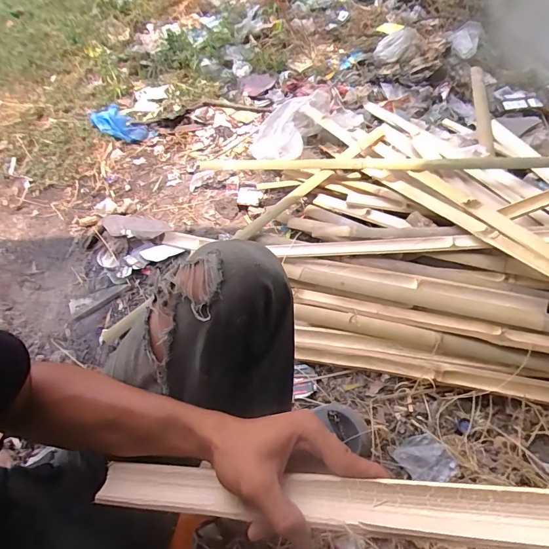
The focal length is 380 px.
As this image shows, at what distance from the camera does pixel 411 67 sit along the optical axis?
1.378m

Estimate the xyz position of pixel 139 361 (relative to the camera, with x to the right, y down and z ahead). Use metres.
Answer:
(-0.144, 0.093, 0.408)

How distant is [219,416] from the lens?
1.161 feet

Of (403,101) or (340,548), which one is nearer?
(340,548)

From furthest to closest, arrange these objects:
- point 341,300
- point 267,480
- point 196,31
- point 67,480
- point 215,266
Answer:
point 196,31 → point 341,300 → point 67,480 → point 215,266 → point 267,480

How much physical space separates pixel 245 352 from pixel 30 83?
1.559 m

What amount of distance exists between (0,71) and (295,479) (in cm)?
187.4

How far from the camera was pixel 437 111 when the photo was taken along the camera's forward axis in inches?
52.36

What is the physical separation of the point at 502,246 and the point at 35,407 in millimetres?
812

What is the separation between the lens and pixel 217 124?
1.321 m

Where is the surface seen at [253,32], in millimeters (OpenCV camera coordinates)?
(-85, -993, 1563)

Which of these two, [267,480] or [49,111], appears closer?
[267,480]

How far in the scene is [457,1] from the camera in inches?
62.80

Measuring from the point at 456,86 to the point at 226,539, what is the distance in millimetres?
1512

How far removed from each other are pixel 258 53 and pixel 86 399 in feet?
4.752

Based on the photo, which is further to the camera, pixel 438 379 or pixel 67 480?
pixel 438 379

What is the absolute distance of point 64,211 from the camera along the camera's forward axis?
1.121 m

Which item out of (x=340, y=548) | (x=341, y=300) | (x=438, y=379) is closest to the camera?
(x=340, y=548)

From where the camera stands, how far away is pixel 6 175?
121.4 centimetres

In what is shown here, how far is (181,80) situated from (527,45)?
4.146 ft

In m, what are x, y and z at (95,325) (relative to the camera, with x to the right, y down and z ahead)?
(-0.432, 0.122, 0.919)

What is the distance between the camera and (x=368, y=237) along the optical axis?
0.875 m

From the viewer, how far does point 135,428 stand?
36.5 cm
